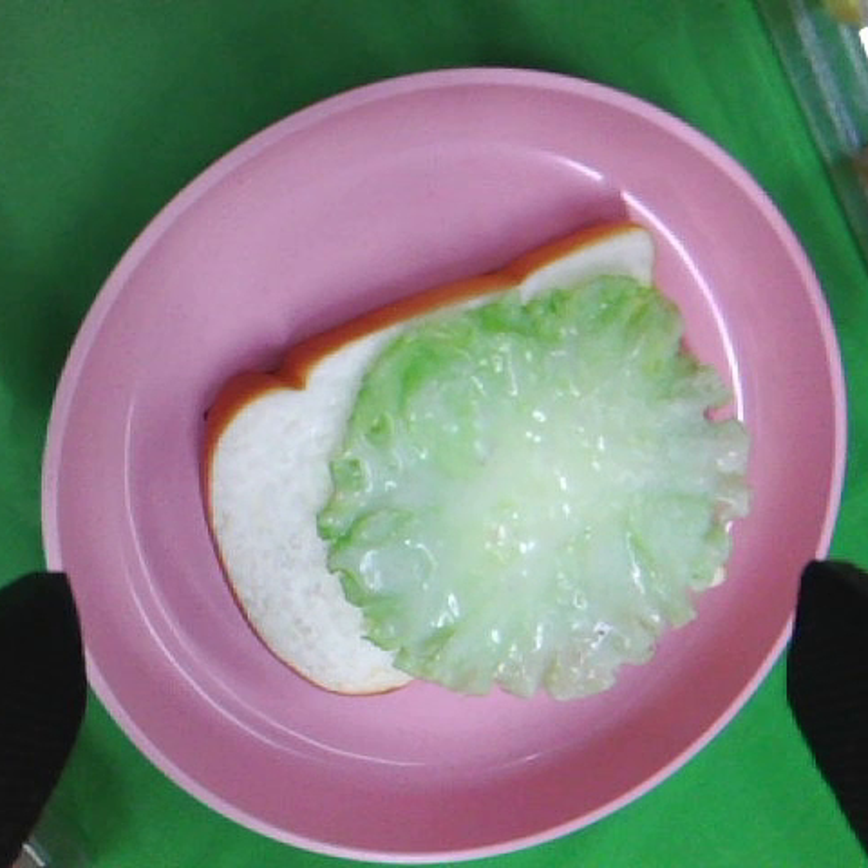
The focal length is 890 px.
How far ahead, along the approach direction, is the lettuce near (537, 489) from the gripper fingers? Something like 11.0 centimetres.
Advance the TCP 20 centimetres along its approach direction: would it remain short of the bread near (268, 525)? No
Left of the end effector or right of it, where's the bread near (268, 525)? left
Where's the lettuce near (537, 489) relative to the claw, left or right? My answer: right.
